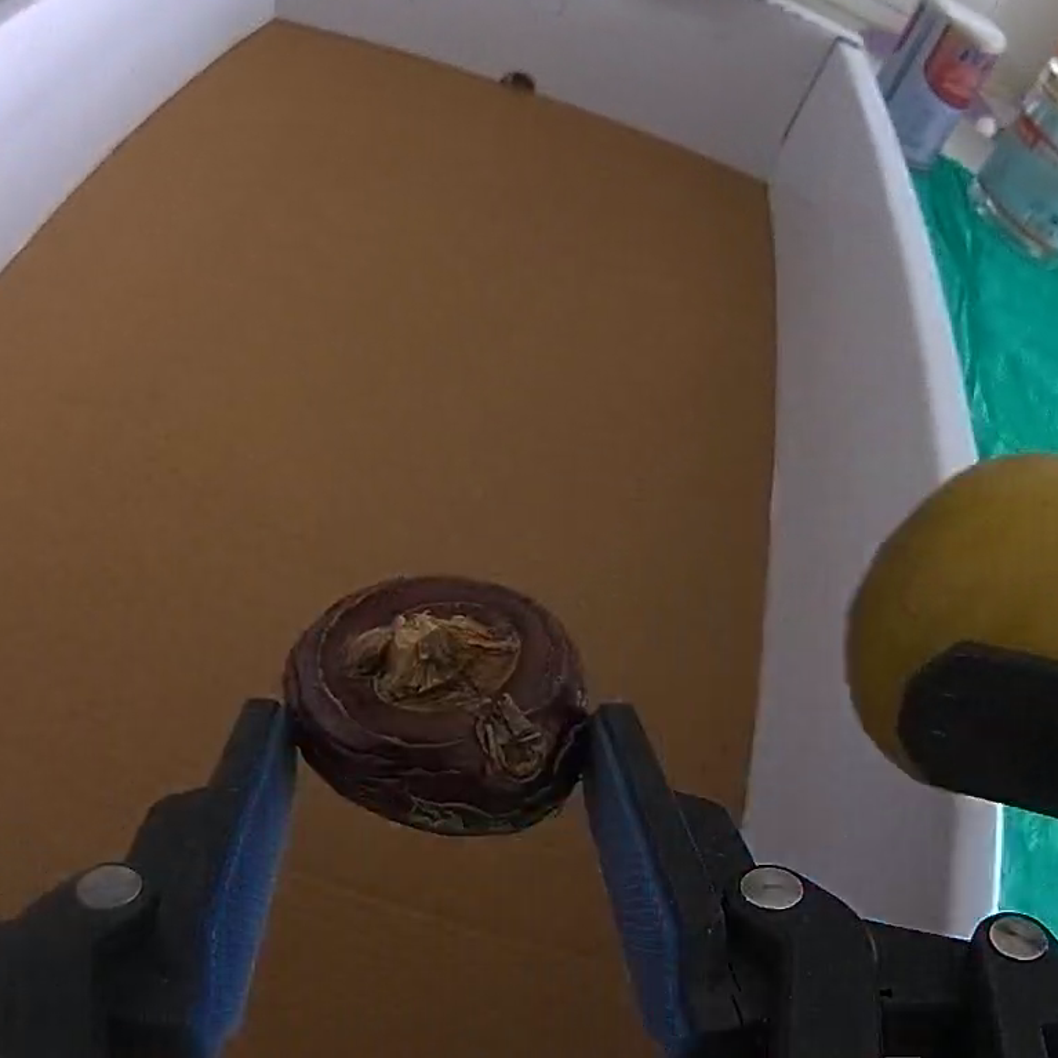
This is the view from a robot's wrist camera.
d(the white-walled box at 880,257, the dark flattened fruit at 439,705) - 9 in
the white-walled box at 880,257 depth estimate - 10 in
